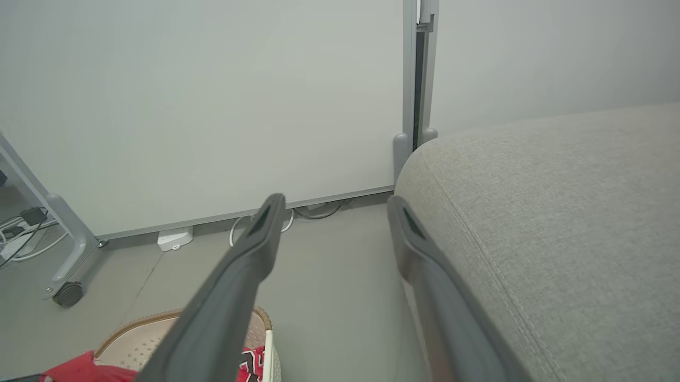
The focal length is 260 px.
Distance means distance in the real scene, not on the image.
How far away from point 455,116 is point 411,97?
0.136 m

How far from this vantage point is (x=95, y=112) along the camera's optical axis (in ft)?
1.837

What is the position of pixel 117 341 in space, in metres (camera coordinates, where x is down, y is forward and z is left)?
(0.252, 0.402, 0.360)

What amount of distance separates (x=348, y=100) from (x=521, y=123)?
35.8 cm

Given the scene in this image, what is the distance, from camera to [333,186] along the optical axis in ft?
2.466

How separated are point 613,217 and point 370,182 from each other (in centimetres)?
57.1

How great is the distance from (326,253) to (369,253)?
11.5 cm

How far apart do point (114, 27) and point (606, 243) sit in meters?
0.791

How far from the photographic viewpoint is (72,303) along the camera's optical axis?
644 mm

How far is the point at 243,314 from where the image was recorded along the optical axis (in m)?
0.070

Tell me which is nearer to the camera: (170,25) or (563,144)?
(563,144)

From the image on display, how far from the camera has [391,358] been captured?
46.8 centimetres

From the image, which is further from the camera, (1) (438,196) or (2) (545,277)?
(1) (438,196)

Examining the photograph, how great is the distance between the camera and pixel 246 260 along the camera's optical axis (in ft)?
0.244

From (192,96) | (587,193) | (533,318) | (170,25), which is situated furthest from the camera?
(192,96)

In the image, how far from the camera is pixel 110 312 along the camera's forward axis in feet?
2.023

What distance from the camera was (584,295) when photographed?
0.561 ft

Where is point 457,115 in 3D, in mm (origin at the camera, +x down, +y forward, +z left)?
(-189, 672, -312)

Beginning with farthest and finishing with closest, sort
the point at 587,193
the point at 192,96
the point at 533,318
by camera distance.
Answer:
1. the point at 192,96
2. the point at 587,193
3. the point at 533,318

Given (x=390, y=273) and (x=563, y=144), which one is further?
(x=390, y=273)

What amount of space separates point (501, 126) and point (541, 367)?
0.356m

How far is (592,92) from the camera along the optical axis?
26.24 inches

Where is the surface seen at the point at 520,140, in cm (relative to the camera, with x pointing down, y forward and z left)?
(-6.4, 34.2, -24.5)
